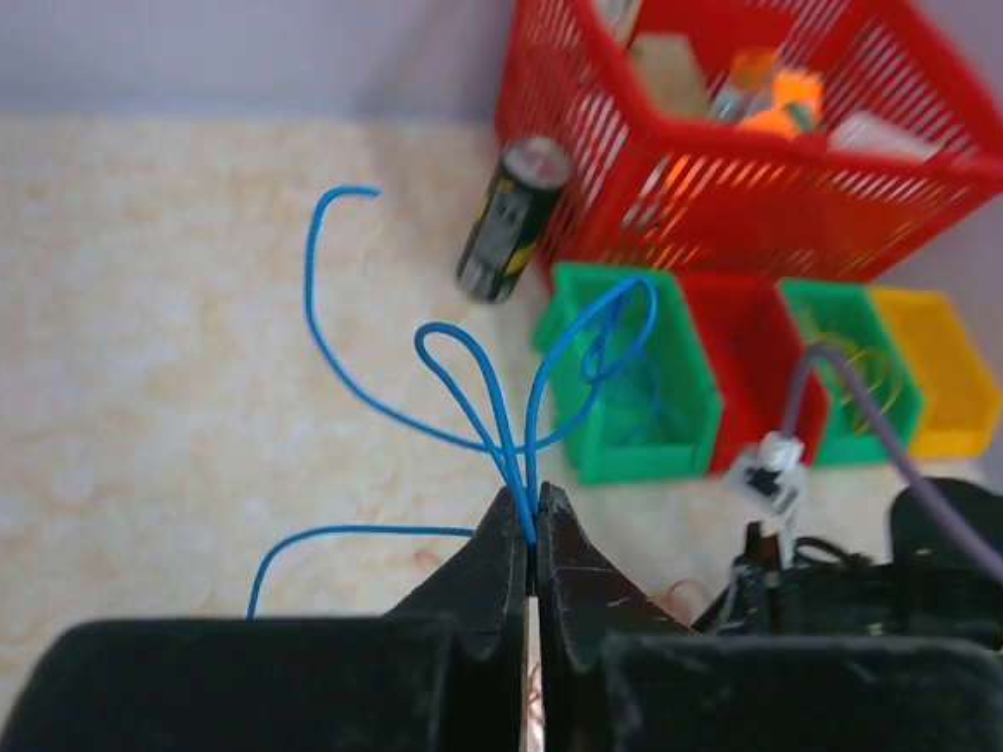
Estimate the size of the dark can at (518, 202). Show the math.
Physical size ≈ 15.2 cm
Opposite edges: (477, 300), (546, 138)
Size in pixels = sqrt((546 - 477)^2 + (300 - 138)^2) = 176 px
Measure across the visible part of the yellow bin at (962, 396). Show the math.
Physical size ≈ 18.5 cm
Opposite edges: (923, 290), (965, 454)
Size in pixels = sqrt((965 - 923)^2 + (454 - 290)^2) = 169 px
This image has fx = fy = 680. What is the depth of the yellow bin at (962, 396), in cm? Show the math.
Distance from the camera = focal length * physical size / size in pixels = 680 * 18.5 / 169 = 74.4 cm
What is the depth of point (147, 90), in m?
0.599
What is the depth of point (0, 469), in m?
0.427
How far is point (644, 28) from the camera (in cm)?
69.3
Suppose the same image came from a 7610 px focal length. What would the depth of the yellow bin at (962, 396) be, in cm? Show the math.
Distance from the camera = focal length * physical size / size in pixels = 7610 * 18.5 / 169 = 833.0 cm
